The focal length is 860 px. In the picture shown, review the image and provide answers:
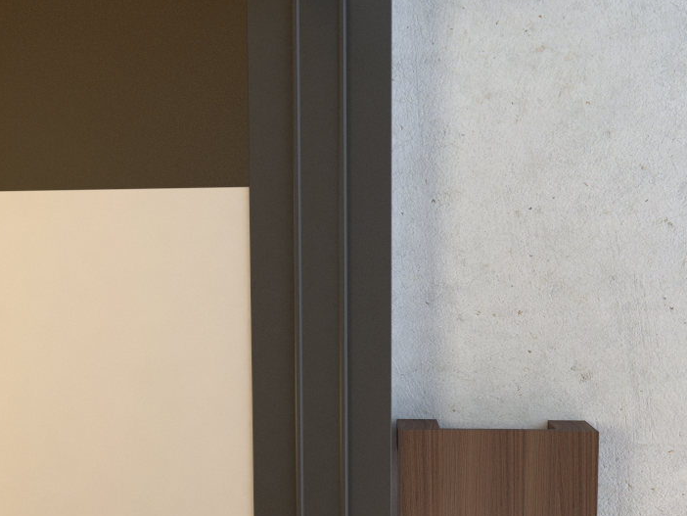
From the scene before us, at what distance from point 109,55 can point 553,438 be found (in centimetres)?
102

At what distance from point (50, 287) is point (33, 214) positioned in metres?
0.13

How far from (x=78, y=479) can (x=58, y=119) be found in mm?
645

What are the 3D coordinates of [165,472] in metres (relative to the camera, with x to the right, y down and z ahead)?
(-0.32, 0.39, 1.52)

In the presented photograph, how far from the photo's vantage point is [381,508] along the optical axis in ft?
4.92

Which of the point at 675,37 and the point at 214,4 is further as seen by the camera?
the point at 675,37

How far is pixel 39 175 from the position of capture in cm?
152

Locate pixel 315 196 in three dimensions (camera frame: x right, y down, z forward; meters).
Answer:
(-0.05, -0.10, 1.49)

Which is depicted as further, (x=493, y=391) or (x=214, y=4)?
(x=493, y=391)

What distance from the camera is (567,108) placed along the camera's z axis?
5.31 feet

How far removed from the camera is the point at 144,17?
151 cm

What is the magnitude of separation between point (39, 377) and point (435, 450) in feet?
2.38

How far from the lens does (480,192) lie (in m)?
1.63

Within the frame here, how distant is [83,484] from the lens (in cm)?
152

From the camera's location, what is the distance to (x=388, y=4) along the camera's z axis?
1.49 meters

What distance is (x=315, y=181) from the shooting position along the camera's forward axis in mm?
1486

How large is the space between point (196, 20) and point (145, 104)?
167 mm

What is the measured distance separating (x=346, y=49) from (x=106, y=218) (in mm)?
508

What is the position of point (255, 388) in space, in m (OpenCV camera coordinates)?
(-0.15, 0.23, 1.50)

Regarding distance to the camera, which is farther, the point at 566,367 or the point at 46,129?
the point at 566,367

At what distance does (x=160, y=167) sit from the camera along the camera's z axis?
1510 millimetres
